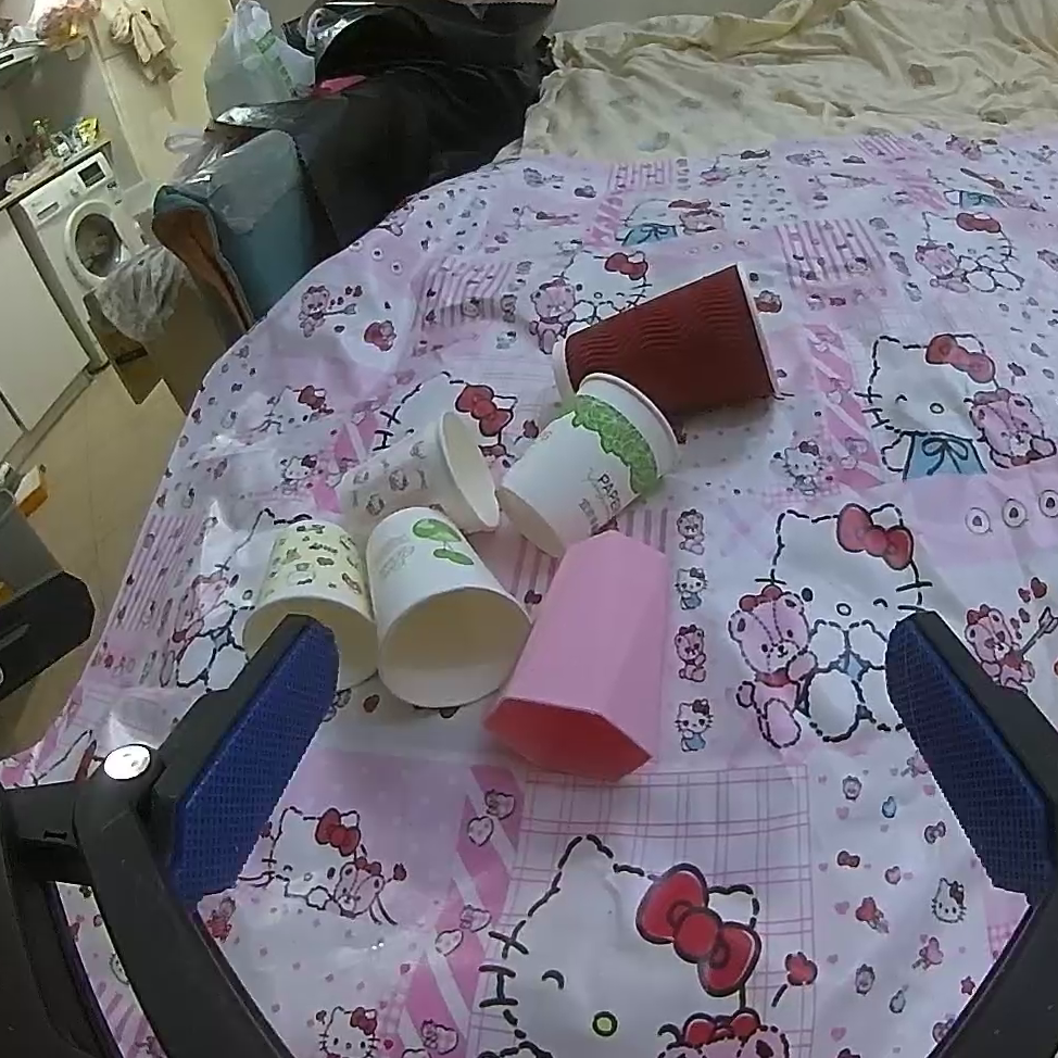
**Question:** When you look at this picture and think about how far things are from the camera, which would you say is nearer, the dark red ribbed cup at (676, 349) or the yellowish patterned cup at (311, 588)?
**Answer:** yellowish patterned cup

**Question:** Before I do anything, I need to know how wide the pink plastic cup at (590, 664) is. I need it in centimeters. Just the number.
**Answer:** 5.9

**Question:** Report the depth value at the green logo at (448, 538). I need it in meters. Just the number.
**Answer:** 0.308

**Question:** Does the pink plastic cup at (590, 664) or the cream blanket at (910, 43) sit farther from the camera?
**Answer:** cream blanket

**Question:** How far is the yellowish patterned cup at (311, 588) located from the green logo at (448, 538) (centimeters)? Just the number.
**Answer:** 7.1

